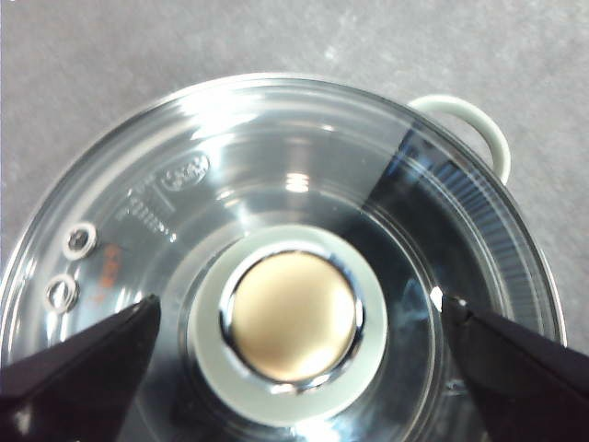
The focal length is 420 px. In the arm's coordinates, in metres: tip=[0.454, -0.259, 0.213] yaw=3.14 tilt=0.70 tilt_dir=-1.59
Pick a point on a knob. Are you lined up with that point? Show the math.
Knob: at (290, 318)
Going straight down, the gripper lands at: (301, 306)
Offset right in the picture ≈ -0.004 m
Offset up in the picture ≈ -0.004 m
Picture right, in the arm's axes = (cos(yaw), sin(yaw)) = (cos(3.14), sin(3.14)) = (-1.000, 0.002)
Picture up, in the arm's axes = (-sin(yaw), cos(yaw)) = (-0.002, -1.000)
Move = offset right × picture right + offset up × picture up = -0.004 × (-1.000, 0.002) + (-0.004) × (-0.002, -1.000) = (0.004, 0.004) m
Target = tip + move = (0.454, -0.259) + (0.004, 0.004) = (0.458, -0.255) m
Distance to move = √(0.004² + 0.004²) = 0.006 m
Lined up (within 0.02 m)? 0.006 < 0.02, so yes
